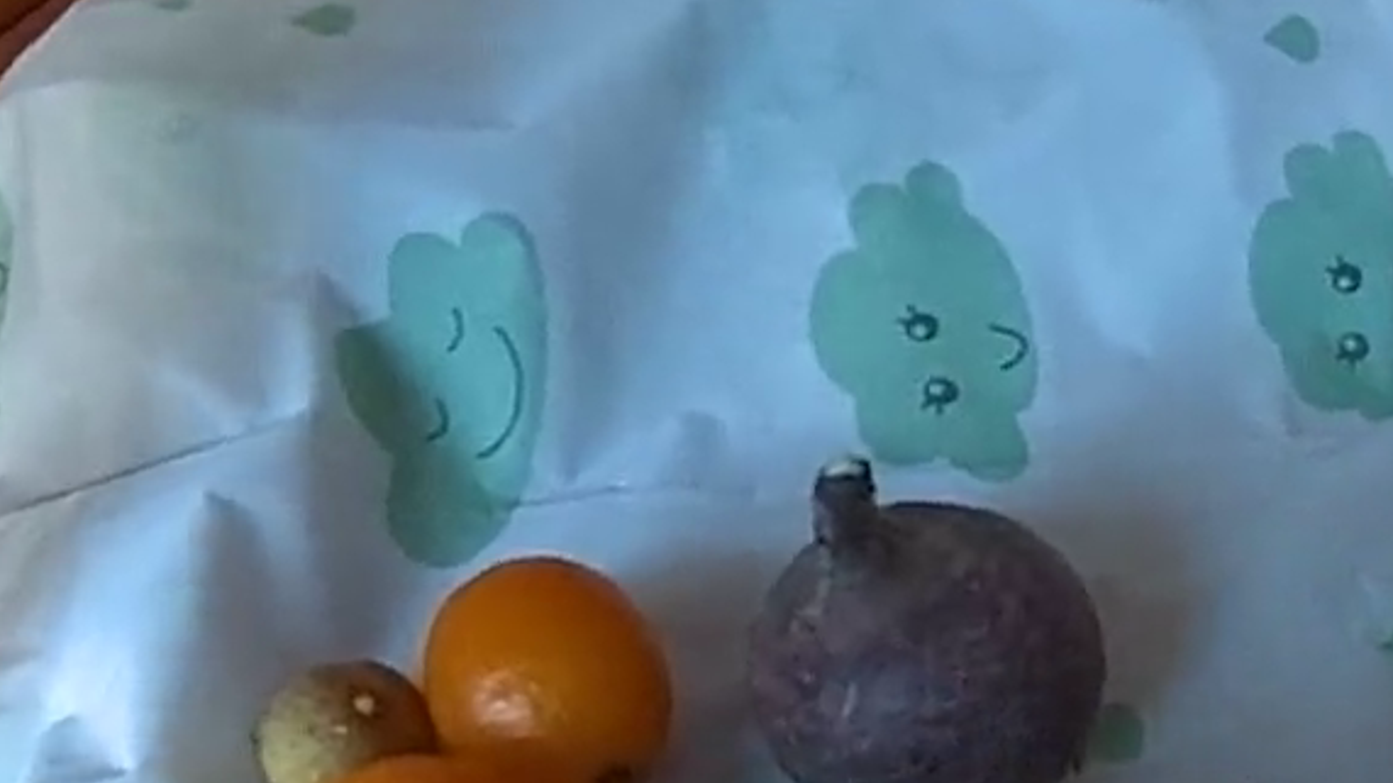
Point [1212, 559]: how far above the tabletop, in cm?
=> 0.0
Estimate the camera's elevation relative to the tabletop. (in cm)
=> 17.9
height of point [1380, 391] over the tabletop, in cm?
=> 0.0
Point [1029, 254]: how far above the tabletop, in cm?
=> 2.2
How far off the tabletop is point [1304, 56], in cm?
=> 5.3
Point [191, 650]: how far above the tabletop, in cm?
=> 1.8
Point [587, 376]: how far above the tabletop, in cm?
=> 1.6
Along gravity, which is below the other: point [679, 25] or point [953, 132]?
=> point [953, 132]
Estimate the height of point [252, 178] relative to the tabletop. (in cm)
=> 5.1
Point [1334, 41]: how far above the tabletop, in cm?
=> 5.6
